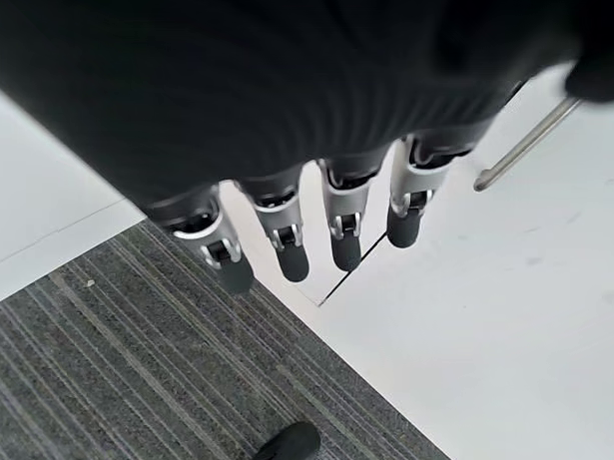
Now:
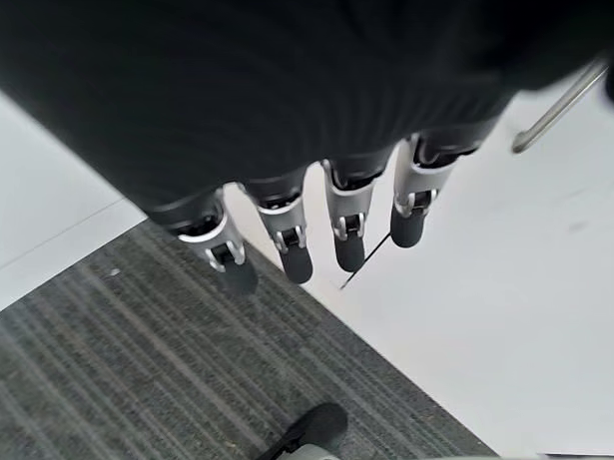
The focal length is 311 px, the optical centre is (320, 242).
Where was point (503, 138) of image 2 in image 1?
[469, 174]
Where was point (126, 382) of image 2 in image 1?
[94, 399]
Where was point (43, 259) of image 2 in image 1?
[15, 269]
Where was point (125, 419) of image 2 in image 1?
[91, 438]
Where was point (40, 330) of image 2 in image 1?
[8, 342]
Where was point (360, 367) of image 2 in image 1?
[335, 386]
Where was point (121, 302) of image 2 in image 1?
[94, 315]
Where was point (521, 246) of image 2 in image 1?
[487, 273]
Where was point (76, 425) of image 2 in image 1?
[39, 444]
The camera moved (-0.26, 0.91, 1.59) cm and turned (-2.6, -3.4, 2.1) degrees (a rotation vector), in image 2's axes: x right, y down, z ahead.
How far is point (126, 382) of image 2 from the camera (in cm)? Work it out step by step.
Match in image 1: (94, 399)
Lens distortion: small
Without the rotation = (94, 399) rotated by (2.6, 3.4, -2.1) degrees = (131, 383)
Disparity in x = 131 − 126 = 5 px, too small to triangulate
Depth ≈ 54.1 cm
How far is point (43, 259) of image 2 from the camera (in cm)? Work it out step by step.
Match in image 1: (15, 269)
Lens distortion: small
Without the rotation = (15, 269) rotated by (2.6, 3.4, -2.1) degrees = (51, 264)
Disparity in x = 51 − 43 = 8 px, too small to triangulate
Depth ≈ 53.5 cm
